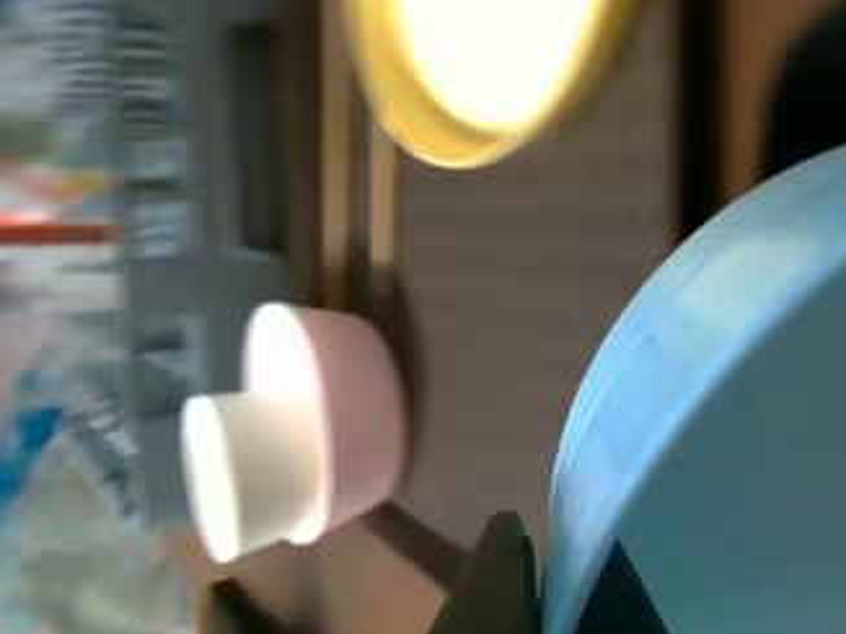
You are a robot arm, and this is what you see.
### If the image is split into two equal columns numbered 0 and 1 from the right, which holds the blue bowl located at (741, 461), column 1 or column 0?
column 0

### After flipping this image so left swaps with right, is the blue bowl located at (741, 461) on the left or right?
left

